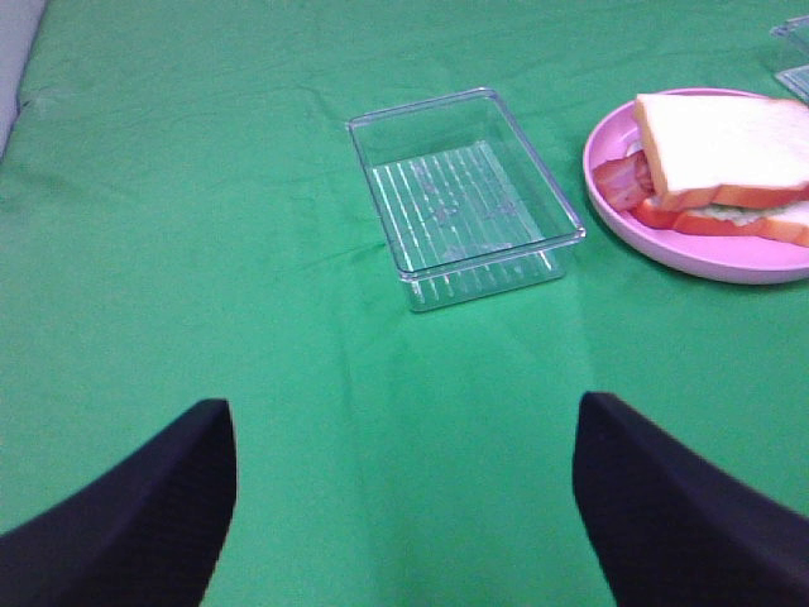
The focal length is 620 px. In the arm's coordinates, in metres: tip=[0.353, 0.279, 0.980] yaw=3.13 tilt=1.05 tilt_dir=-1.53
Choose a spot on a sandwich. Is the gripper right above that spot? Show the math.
Sandwich: pixel (723, 151)
Going straight down, the gripper lands: below the picture
Offset right in the picture ≈ 0.224 m
Offset up in the picture ≈ 0.312 m
Picture right, in the arm's axes = (cos(yaw), sin(yaw)) = (cos(3.13), sin(3.13)) = (-1.000, 0.012)
Picture up, in the arm's axes = (-sin(yaw), cos(yaw)) = (-0.012, -1.000)
Move = offset right · picture right + offset up · picture up = 0.224 · (-1.000, 0.012) + 0.312 · (-0.012, -1.000) = (-0.228, -0.309) m
Goal = tip + move = (0.353, 0.279) + (-0.228, -0.309) = (0.125, -0.030) m
Distance to move = √((-0.228)² + (-0.309)²) = 0.384 m
Lined up (within 0.02 m)? 0.384 ≥ 0.02, so no
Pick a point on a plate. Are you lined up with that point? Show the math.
Plate: pixel (708, 253)
Going straight down, the gripper lands: below the picture
Offset right in the picture ≈ 0.210 m
Offset up in the picture ≈ 0.252 m
Picture right, in the arm's axes = (cos(yaw), sin(yaw)) = (cos(3.13), sin(3.13)) = (-1.000, 0.012)
Picture up, in the arm's axes = (-sin(yaw), cos(yaw)) = (-0.012, -1.000)
Move = offset right · picture right + offset up · picture up = 0.210 · (-1.000, 0.012) + 0.252 · (-0.012, -1.000) = (-0.213, -0.249) m
Goal = tip + move = (0.353, 0.279) + (-0.213, -0.249) = (0.140, 0.030) m
Distance to move = √((-0.213)² + (-0.249)²) = 0.328 m
Lined up (within 0.02 m)? 0.328 ≥ 0.02, so no
